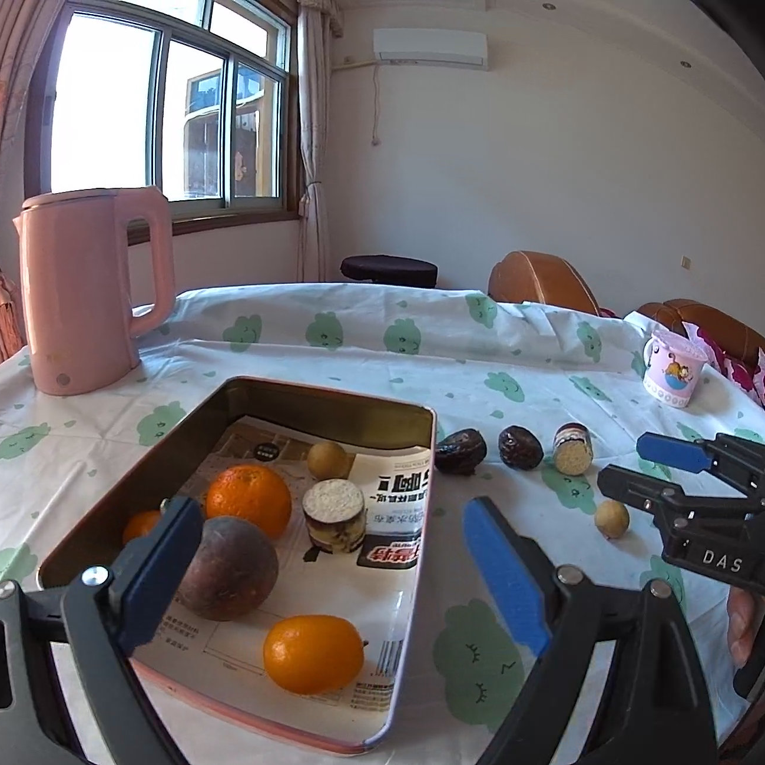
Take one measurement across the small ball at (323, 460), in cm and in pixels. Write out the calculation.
Physical size ~ 2.7 cm
Edges: (306, 462), (349, 458)
Apparent size = sqrt((349 - 306)**2 + (462 - 458)**2) = 43 px
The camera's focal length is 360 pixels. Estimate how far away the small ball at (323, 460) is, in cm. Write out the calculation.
Distance = focal length * physical size / apparent size = 360 * 2.7 / 43 = 22.6 cm
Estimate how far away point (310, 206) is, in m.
2.106
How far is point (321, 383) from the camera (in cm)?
33.9
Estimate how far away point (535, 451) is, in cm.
23.5
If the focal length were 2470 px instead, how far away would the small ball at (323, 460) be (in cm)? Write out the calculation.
Distance = focal length * physical size / apparent size = 2470 * 2.7 / 43 = 155.1 cm
